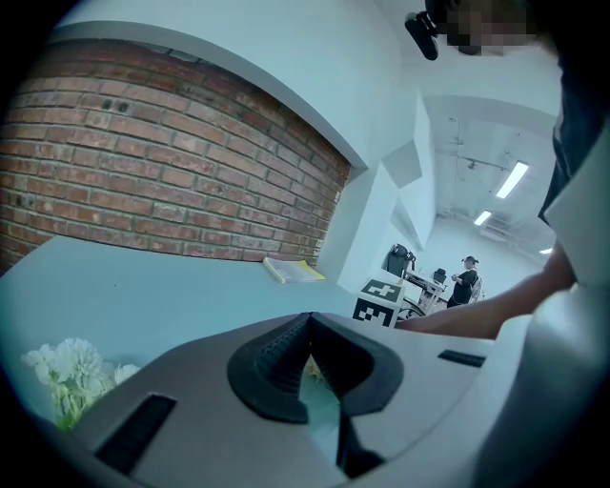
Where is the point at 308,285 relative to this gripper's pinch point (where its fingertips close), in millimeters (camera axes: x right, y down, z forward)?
(-3, 134, 494)

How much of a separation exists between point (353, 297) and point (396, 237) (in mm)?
1718

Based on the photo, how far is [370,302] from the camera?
17.2 centimetres

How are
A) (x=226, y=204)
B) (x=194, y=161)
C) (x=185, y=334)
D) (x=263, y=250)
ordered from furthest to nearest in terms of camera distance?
(x=263, y=250) > (x=226, y=204) > (x=194, y=161) > (x=185, y=334)

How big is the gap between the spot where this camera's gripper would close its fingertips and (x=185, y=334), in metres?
0.273

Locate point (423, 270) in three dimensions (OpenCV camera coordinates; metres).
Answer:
(3.981, 0.963, 4.100)

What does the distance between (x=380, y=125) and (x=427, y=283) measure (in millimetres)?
3262

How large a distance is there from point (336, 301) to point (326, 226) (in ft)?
1.537

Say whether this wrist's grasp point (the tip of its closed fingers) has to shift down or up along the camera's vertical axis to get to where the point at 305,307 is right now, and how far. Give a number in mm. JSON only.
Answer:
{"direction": "down", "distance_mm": 157}

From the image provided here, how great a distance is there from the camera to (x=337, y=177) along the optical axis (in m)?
0.799

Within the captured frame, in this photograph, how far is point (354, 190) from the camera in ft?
2.614

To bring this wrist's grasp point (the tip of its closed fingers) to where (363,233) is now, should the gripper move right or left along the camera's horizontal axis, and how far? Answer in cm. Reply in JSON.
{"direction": "right", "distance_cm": 32.2}

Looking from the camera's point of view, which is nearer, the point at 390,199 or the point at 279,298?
the point at 279,298

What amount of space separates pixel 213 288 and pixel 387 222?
1102mm

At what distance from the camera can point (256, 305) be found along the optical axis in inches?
14.40

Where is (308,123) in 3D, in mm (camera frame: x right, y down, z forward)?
(5, -555, 561)

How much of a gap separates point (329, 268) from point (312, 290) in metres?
0.304

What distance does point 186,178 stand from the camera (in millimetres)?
369

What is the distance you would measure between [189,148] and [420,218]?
111.62 inches

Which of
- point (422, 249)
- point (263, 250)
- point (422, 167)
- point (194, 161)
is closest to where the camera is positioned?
point (194, 161)

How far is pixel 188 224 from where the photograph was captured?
0.419 metres

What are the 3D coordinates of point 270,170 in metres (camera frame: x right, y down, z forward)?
(-0.152, -0.296, 0.546)

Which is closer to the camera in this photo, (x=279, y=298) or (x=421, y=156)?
(x=279, y=298)

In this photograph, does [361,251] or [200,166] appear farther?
[361,251]

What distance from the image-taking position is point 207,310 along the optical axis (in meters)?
0.274

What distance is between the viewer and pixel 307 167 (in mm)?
650

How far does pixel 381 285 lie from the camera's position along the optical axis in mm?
204
